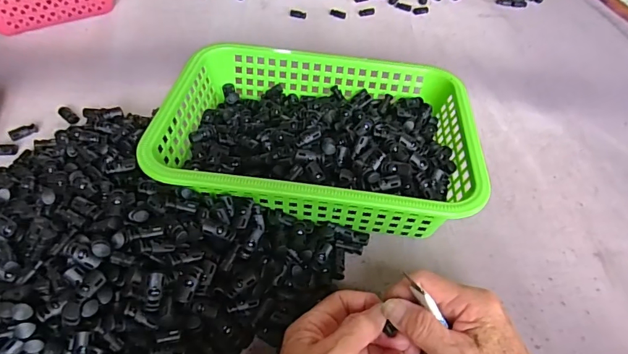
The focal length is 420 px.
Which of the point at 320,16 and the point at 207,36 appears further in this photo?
the point at 320,16

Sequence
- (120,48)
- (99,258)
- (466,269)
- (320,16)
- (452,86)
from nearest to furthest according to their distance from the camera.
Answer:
(99,258) → (466,269) → (452,86) → (120,48) → (320,16)

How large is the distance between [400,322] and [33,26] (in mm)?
671

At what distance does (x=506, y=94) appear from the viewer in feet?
1.984

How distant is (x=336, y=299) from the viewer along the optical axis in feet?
1.012

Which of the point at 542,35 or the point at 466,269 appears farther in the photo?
the point at 542,35

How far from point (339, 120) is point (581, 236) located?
0.270 m

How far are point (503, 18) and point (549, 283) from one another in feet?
1.948

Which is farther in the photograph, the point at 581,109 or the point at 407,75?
the point at 581,109

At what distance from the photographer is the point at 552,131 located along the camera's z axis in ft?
1.792

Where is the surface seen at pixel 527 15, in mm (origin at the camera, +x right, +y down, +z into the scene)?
(414, -313, 819)

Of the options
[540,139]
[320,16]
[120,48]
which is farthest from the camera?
[320,16]

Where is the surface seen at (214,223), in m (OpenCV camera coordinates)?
(-0.080, 0.038, 0.340)

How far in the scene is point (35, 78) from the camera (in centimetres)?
55.3

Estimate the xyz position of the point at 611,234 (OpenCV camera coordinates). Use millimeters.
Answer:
(300, 58, 426)

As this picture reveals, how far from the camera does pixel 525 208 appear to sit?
1.469ft

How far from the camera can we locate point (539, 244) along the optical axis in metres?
0.415

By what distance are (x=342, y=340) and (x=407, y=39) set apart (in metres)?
0.577

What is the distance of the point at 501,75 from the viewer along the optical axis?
2.102 ft

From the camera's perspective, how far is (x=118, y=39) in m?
0.629

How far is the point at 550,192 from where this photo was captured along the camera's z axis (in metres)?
0.466

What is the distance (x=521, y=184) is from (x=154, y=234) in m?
0.384

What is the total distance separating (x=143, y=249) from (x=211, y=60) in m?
0.251
